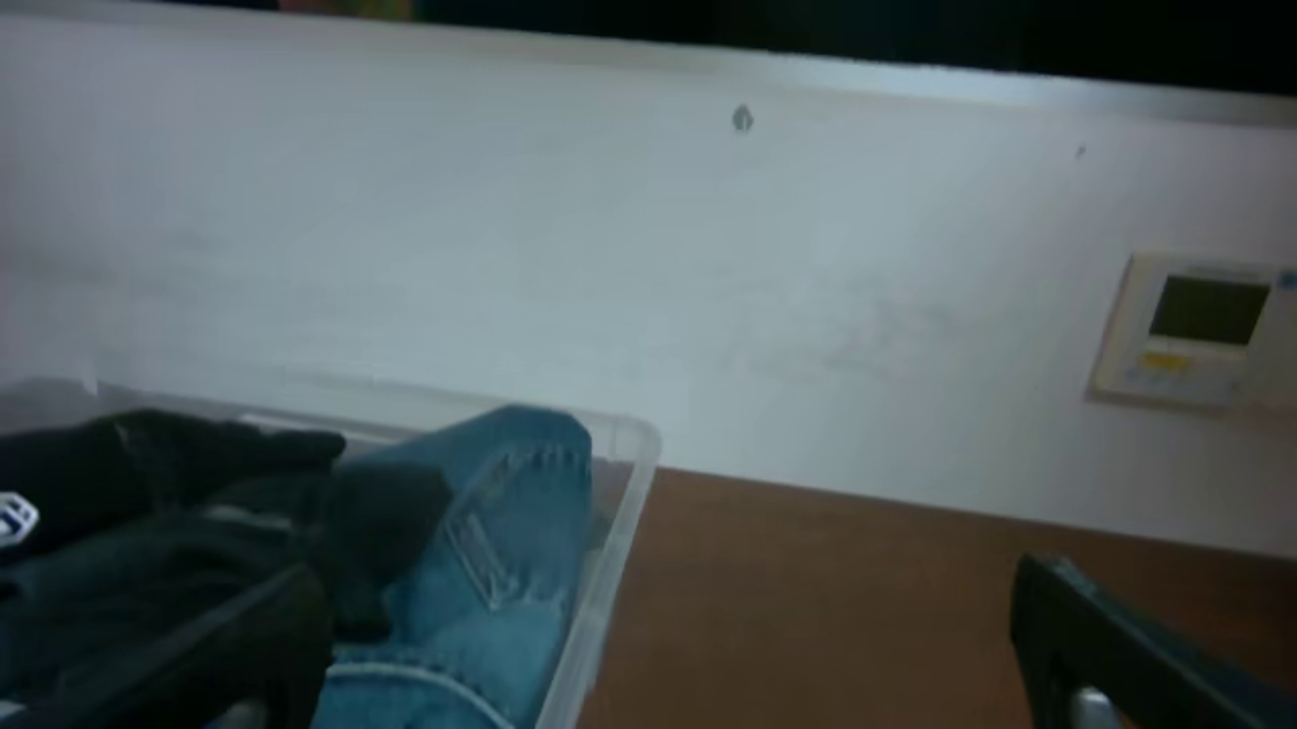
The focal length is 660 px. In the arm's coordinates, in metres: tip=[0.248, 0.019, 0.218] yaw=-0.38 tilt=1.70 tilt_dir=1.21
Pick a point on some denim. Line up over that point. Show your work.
Denim: pixel (456, 675)
Spot straight below the gripper: below the picture
Gap right in the picture ≈ -0.046 m
Gap up in the picture ≈ 0.078 m
Picture right, in the arm's axes = (cos(yaw), sin(yaw)) = (cos(-0.38), sin(-0.38)) = (0.929, -0.371)
Picture up, in the arm's axes = (-sin(yaw), cos(yaw)) = (0.371, 0.929)
Move = gap right · picture right + gap up · picture up = -0.046 · (0.929, -0.371) + 0.078 · (0.371, 0.929) = (-0.014, 0.090) m
Target = tip + move = (0.248, 0.019) + (-0.014, 0.090) = (0.234, 0.109) m
Length of the move = √((-0.014)² + 0.090²) = 0.091 m
Already lined up (within 0.02 m)? 0.091 ≥ 0.02, so no
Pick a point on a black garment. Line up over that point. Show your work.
Black garment: pixel (132, 464)
Spot straight below the gripper: below the picture
Gap right in the picture ≈ -0.240 m
Gap up in the picture ≈ 0.206 m
Picture right, in the arm's axes = (cos(yaw), sin(yaw)) = (cos(-0.38), sin(-0.38)) = (0.929, -0.371)
Picture up, in the arm's axes = (-sin(yaw), cos(yaw)) = (0.371, 0.929)
Move = gap right · picture right + gap up · picture up = -0.240 · (0.929, -0.371) + 0.206 · (0.371, 0.929) = (-0.147, 0.280) m
Target = tip + move = (0.248, 0.019) + (-0.147, 0.280) = (0.101, 0.299) m
Length of the move = √((-0.147)² + 0.280²) = 0.316 m
Already lined up (within 0.02 m)? 0.316 ≥ 0.02, so no
